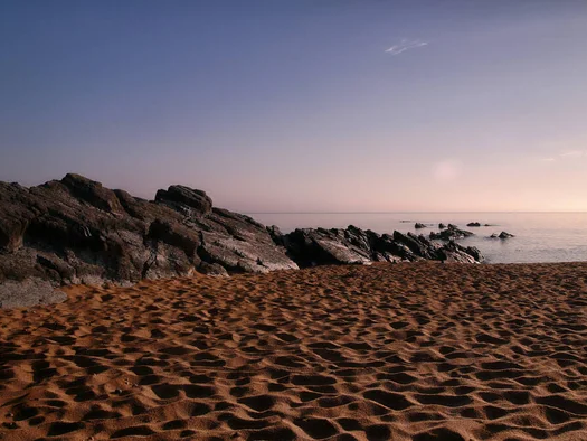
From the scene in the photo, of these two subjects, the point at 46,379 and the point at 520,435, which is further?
the point at 46,379

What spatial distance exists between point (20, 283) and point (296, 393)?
6.21 metres

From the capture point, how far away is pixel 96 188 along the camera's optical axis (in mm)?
11428

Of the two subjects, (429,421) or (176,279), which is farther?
(176,279)

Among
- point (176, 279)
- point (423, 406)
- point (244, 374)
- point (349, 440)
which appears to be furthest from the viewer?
point (176, 279)

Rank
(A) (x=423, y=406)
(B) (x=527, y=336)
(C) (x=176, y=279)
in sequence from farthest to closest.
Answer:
(C) (x=176, y=279), (B) (x=527, y=336), (A) (x=423, y=406)

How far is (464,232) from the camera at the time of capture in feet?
152

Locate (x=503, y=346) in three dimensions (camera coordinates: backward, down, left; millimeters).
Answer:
(-5430, 1679, -2803)

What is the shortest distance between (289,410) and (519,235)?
46.5 meters

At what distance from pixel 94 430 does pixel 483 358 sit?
4194mm

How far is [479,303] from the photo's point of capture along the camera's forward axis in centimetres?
840

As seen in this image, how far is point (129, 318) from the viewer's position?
6.70 metres

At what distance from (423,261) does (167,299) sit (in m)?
13.3

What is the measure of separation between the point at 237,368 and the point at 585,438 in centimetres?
321

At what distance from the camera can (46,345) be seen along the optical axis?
523 centimetres

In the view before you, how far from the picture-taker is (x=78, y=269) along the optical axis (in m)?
8.84

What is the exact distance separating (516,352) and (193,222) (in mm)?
10663

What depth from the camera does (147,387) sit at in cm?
403

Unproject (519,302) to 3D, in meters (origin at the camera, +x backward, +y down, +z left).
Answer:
(-8.48, 1.72, -4.71)

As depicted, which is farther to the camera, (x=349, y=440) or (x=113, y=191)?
(x=113, y=191)

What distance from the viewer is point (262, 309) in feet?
24.9

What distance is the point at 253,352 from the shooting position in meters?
5.20

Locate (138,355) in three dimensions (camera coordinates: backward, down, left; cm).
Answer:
(-500, 163, 188)
